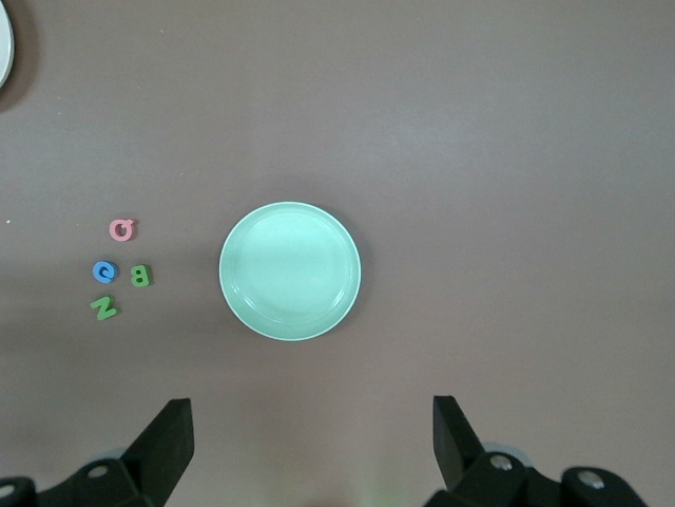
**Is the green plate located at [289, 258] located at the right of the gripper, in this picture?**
nope

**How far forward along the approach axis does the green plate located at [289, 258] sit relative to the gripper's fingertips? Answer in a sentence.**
Along the tool axis, the green plate located at [289, 258] sits beyond the tool tip by 0.430 meters.

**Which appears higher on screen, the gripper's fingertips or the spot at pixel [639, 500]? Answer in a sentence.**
The gripper's fingertips are higher in the 2D image.

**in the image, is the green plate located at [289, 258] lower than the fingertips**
Nope.

